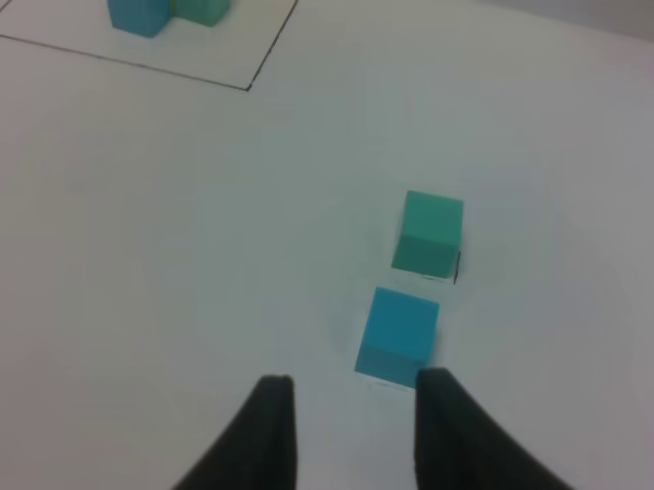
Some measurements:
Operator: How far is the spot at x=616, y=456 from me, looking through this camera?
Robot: approximately 0.353 metres
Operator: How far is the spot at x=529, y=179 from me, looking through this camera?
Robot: approximately 0.493 metres
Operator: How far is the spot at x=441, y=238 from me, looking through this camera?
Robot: approximately 0.403 metres
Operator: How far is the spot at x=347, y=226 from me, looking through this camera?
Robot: approximately 0.449 metres
